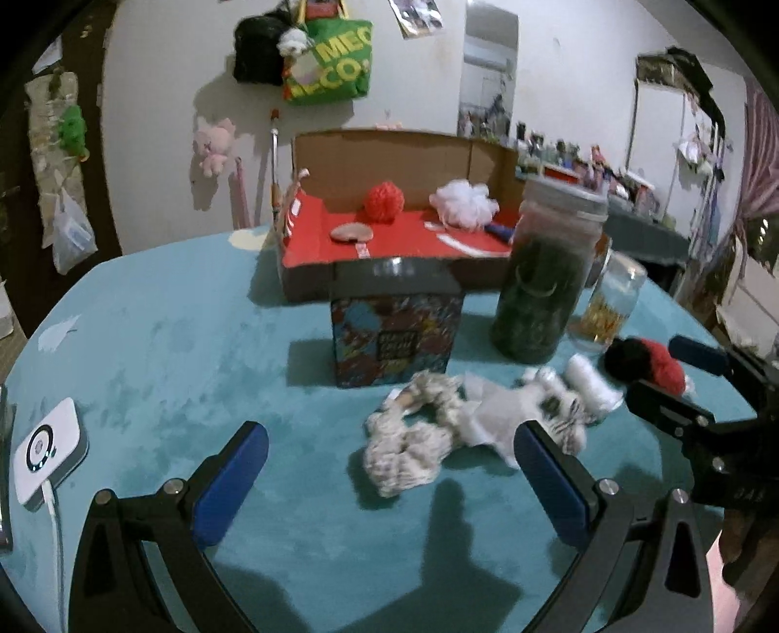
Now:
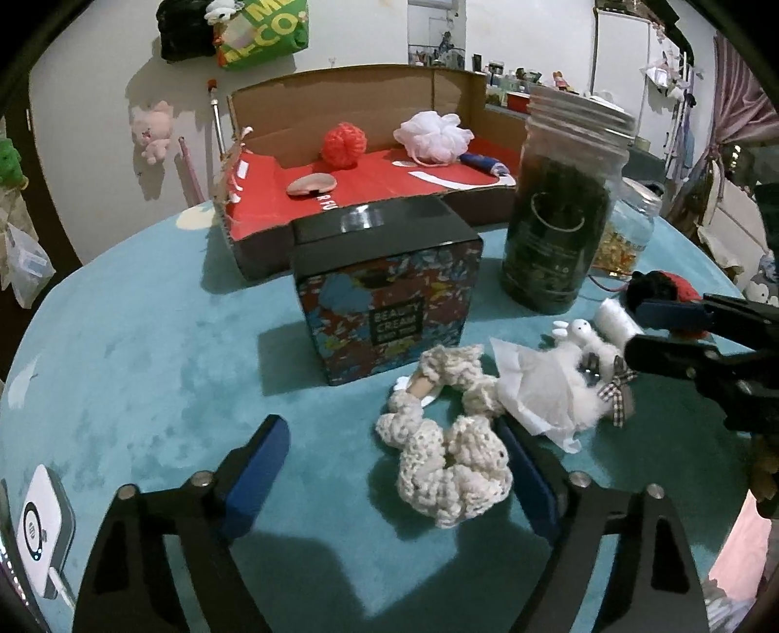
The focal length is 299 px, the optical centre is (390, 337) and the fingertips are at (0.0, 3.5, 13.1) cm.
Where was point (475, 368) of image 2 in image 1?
[451, 393]
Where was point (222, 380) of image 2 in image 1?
[255, 369]
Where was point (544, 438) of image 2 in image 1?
[490, 451]
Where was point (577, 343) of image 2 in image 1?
[541, 387]
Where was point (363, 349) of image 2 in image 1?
[369, 362]
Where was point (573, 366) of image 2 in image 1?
[533, 404]
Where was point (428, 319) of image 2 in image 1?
[420, 348]
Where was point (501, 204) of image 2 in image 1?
[496, 271]
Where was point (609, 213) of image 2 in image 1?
[582, 283]
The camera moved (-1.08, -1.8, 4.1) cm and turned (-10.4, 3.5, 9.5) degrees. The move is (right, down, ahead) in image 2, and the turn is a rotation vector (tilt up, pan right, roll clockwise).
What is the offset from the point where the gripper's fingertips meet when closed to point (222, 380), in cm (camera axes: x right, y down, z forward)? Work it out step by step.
Same point in image 1: (255, 369)
Lens distortion: large, but it mostly cancels out here
With the camera's turn undone = (255, 369) rotated by (10.4, -3.5, -9.5) degrees = (237, 339)
Disparity in y = 339 − 380 = -41 px
Pixels from centre = 339 − 337 = 2 px
Depth = (focal length × move down − pixels from centre × move ahead) ÷ disparity = (299 × (-1.8) − 2 × 4.1) ÷ (-41) = (-538.2 − 8.2) ÷ (-41) = -546.4 ÷ (-41) = 13.3 cm
Right of the camera ≈ -8.5 cm
Down from the camera ≈ 2.1 cm
From the fingertips = (right, down, depth) − fingertips = (-8.5, 2.1, 13.3) − (0.0, 3.5, 13.1) = (-8.5, -1.4, 0.2) cm
Between the fingers? no
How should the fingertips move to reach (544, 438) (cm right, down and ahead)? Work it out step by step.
Same point in image 1: (490, 451)
Lens distortion: large, but it mostly cancels out here
With the camera's turn undone = (490, 451) rotated by (10.4, -3.5, -9.5) degrees = (478, 376)
Disparity in x = 478 − 544 = -66 px
Pixels from centre = 478 − 390 = 88 px
Depth = (focal length × move right − pixels from centre × move ahead) ÷ disparity = (299 × (-1.08) − 88 × 4.1) ÷ (-66) = (-322.92 − 360.8) ÷ (-66) = -683.72 ÷ (-66) = 10.4 cm
Right of the camera ≈ 6.2 cm
Down from the camera ≈ 4.1 cm
From the fingertips = (right, down, depth) − fingertips = (6.2, 4.1, 10.4) − (0.0, 3.5, 13.1) = (6.2, 0.6, -2.7) cm
Between the fingers? no
